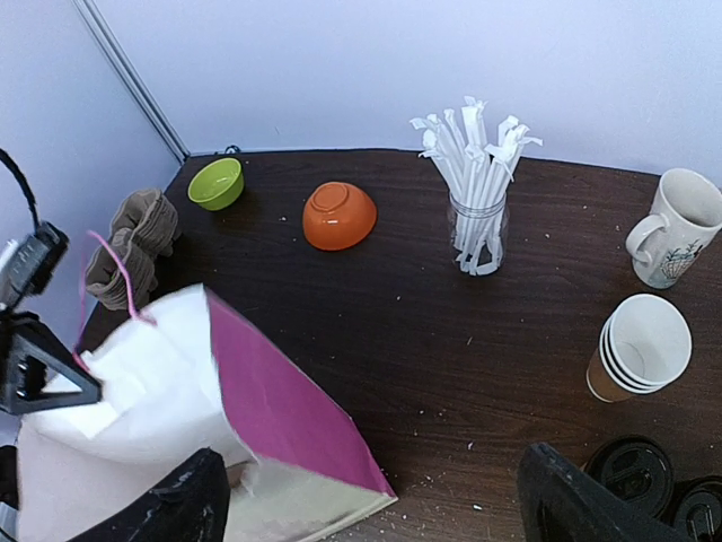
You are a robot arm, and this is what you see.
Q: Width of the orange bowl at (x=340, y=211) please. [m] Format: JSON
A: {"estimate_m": 0.107}
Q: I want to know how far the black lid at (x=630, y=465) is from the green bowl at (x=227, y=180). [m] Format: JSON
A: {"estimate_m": 0.750}
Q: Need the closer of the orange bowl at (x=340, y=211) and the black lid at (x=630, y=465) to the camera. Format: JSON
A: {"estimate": "black lid"}
